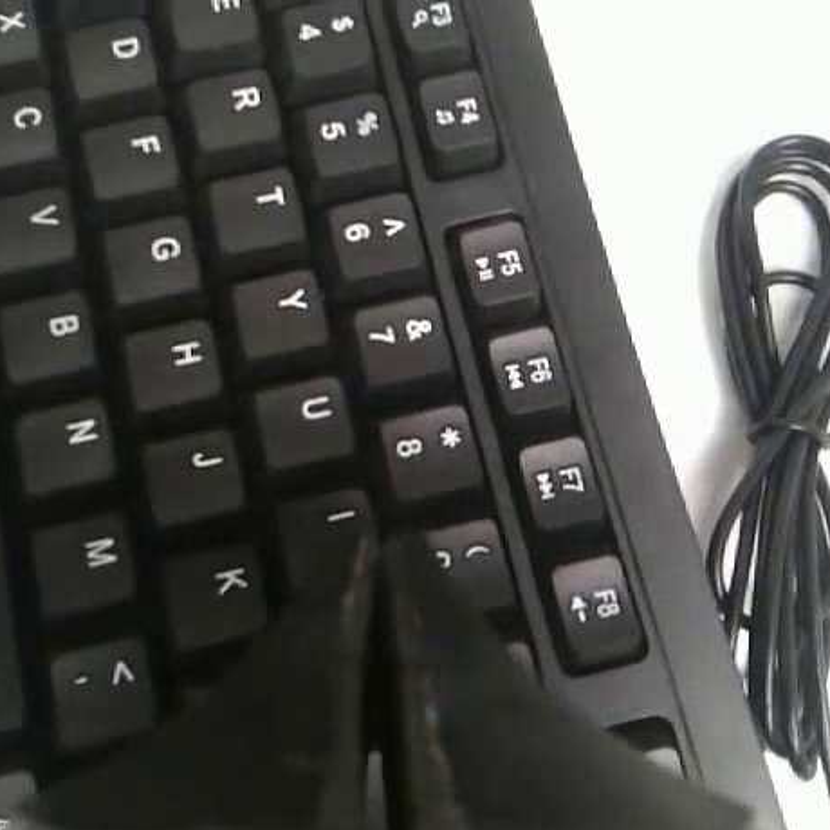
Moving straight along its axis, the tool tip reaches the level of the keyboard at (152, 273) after 4.5 cm.
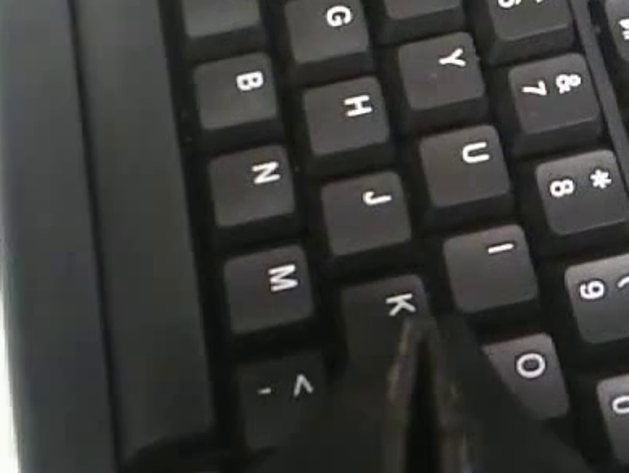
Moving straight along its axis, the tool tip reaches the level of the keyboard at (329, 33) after 4.9 cm.
